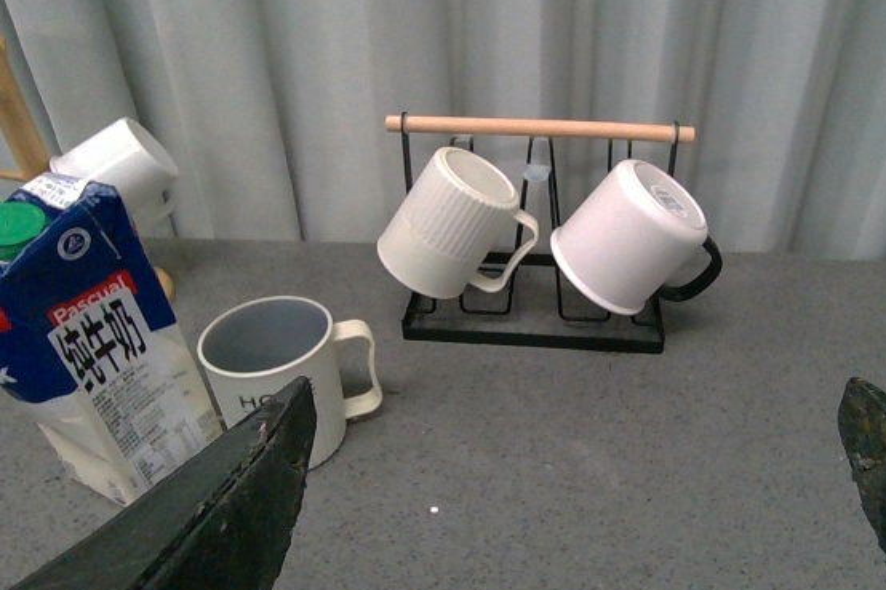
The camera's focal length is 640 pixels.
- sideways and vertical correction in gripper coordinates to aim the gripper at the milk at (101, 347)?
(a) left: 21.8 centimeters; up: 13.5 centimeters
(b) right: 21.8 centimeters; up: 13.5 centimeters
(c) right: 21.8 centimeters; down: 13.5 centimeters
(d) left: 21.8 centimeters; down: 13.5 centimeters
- (d)
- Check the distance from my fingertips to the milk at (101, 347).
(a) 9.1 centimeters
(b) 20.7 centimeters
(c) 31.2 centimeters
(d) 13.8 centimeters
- (c)
